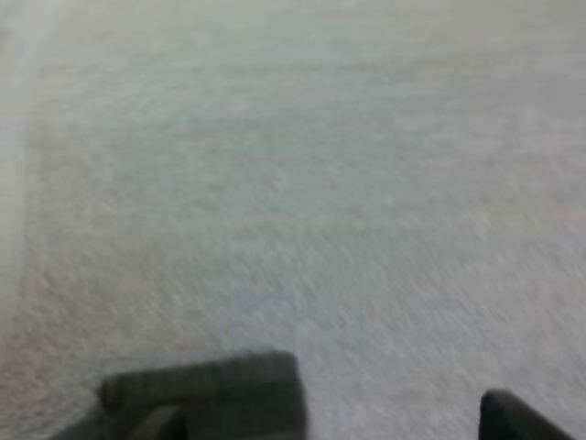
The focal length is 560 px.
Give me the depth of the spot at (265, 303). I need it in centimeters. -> The camera is 33.0 cm from the spot at (265, 303).
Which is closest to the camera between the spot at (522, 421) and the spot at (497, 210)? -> It looks like the spot at (522, 421) is nearer.
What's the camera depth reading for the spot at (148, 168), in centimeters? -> The spot at (148, 168) sits about 35.3 cm away.
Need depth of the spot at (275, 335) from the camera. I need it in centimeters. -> 32.4 cm.
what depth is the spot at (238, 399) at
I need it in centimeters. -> I'd estimate 31.1 cm.
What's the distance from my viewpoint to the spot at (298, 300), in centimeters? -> Maybe 33.3 cm.
